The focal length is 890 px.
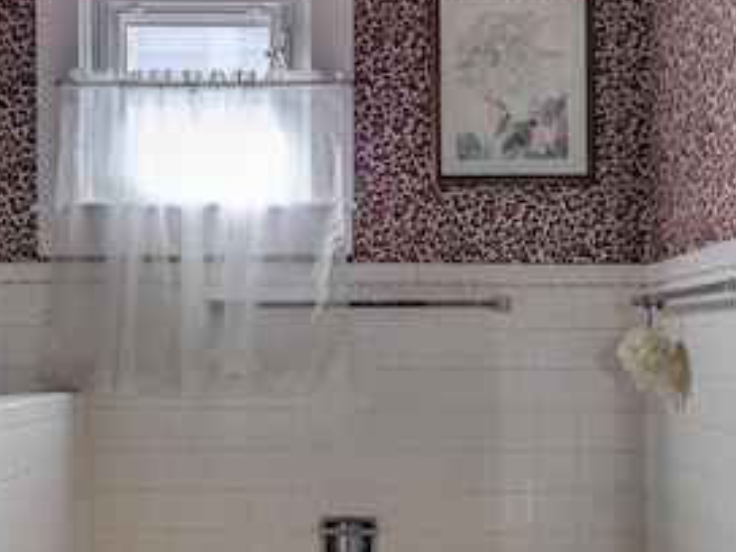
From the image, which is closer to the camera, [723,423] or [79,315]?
[723,423]

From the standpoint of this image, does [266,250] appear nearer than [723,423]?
No

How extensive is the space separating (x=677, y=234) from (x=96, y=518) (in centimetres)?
178

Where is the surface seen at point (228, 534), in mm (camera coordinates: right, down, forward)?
(-403, 747, 2492)

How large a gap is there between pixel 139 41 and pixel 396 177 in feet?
2.78

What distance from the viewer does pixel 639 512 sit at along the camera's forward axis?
251 cm

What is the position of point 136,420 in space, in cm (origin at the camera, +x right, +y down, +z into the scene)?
(-67, 42, 252)

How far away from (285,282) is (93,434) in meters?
0.71

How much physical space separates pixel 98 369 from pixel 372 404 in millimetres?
768

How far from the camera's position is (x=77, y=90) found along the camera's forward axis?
8.13ft

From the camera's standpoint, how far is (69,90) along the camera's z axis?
248cm

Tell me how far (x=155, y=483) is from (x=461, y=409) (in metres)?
0.90

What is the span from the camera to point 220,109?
248 centimetres

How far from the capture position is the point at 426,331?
256 cm

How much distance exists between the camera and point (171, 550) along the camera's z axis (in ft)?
8.15

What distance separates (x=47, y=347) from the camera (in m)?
2.45

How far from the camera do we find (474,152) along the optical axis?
2593 mm

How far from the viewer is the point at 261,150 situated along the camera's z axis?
2.48m

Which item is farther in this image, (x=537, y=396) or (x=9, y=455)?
(x=537, y=396)

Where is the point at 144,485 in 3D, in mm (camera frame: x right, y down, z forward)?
(-645, 608, 2504)

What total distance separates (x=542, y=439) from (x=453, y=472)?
27 centimetres
